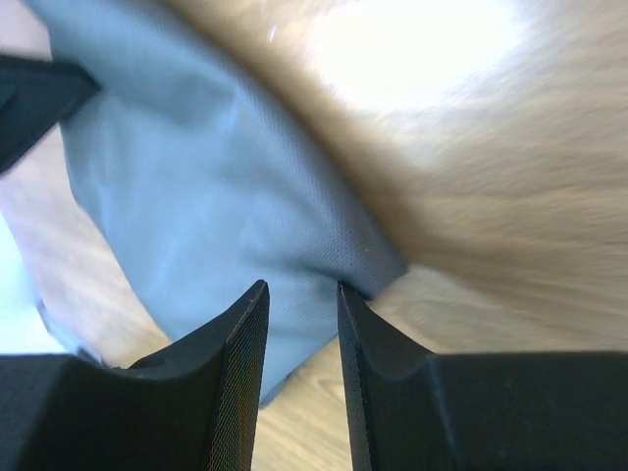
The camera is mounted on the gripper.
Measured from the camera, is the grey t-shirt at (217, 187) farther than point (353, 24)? Yep.
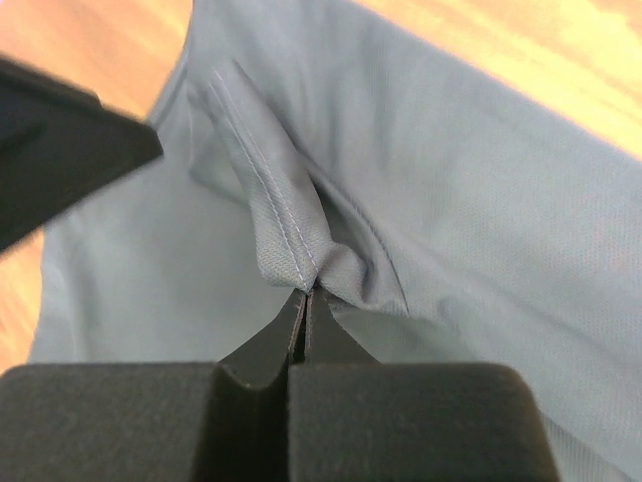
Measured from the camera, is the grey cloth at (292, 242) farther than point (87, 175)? Yep.
